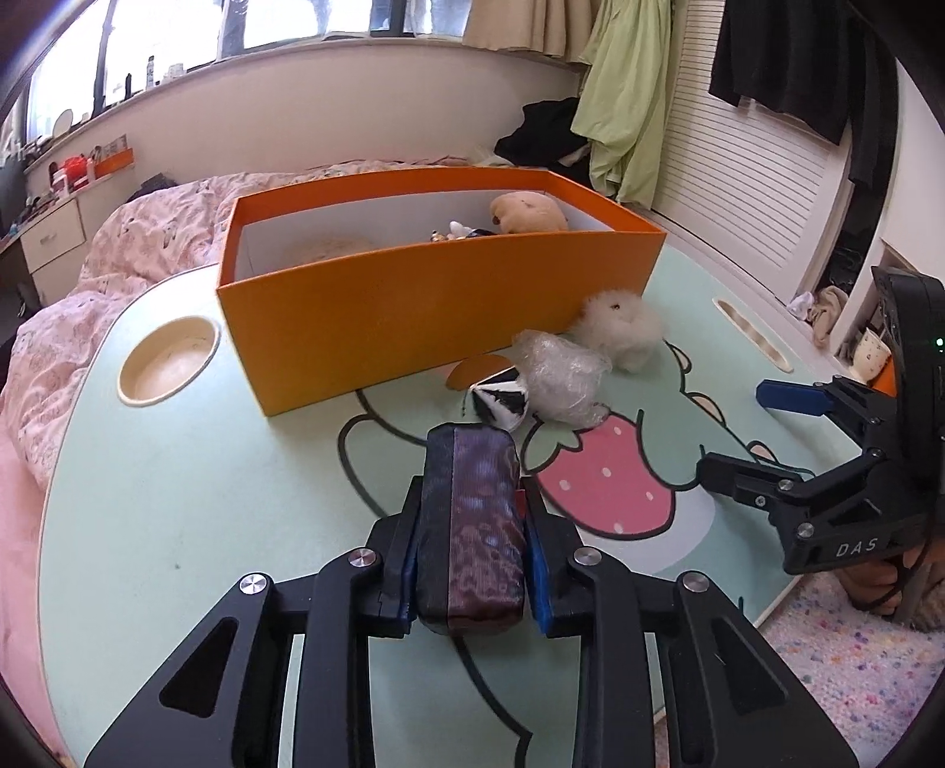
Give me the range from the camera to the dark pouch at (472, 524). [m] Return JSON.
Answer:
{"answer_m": 0.087}
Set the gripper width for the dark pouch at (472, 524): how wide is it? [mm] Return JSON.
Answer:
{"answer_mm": 28}
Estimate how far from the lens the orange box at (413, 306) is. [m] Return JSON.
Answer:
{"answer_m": 0.136}
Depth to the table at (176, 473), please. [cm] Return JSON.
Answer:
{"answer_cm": 11.2}
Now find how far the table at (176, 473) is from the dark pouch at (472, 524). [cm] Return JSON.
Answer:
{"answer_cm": 12.5}
